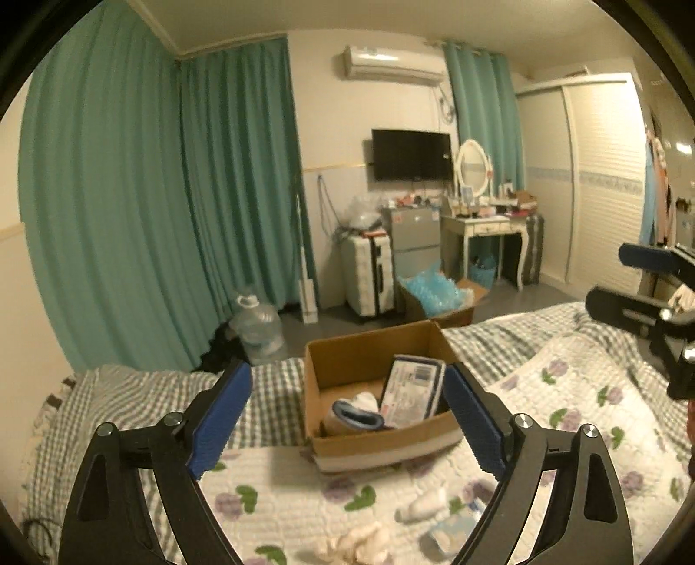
Input: Give me the direct distance from point (449, 503) to point (185, 290). Use metres. Just the number.
Output: 1.72
Input: How far away does point (313, 307) sit from the point where this was shot? Use metres. Just the number.
Output: 2.09
Input: How far away from the viewer does point (373, 361) sit? Use metres. Just the number.
Output: 0.44
Input: Which has the lower depth value, point (220, 497) or point (509, 157)?
Output: point (220, 497)
Input: If I'm looking through this camera, how far away is point (472, 176)? Use metres. Just the number.
Output: 2.02
Input: Where along the depth axis is point (449, 503), counting from the camera? Use metres. Just the number.
Output: 0.25
Input: Estimate depth: point (185, 290). Use metres. Just the number.
Output: 1.49
Input: What is the Euclidean distance between point (313, 307) and point (472, 176)? Use metres. Just the number.
Output: 1.79
